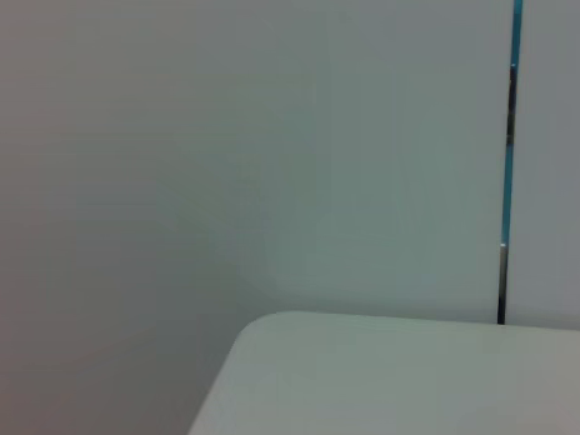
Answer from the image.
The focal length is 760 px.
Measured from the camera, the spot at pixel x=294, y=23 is 406 millimeters away.
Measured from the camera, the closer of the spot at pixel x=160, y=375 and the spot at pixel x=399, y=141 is the spot at pixel x=399, y=141.
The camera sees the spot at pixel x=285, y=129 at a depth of 435 millimeters.
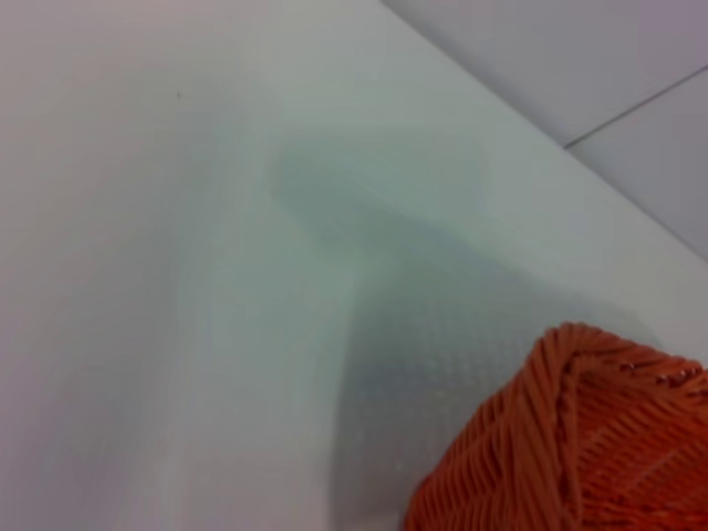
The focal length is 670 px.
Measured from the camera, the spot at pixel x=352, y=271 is 298 millimeters away.
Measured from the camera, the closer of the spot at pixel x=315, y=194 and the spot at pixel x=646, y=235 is the spot at pixel x=315, y=194.
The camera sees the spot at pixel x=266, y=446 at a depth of 244 millimeters.
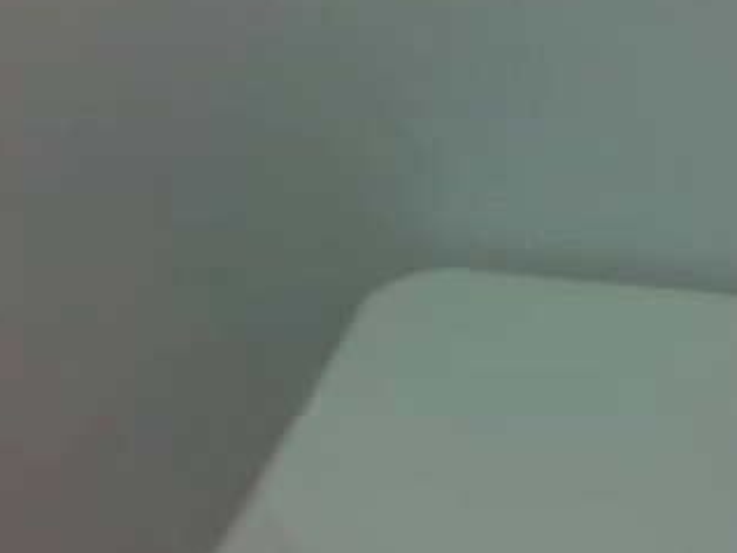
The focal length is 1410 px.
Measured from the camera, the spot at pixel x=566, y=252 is 475 millimeters away.
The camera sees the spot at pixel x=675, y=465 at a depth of 377 millimeters.
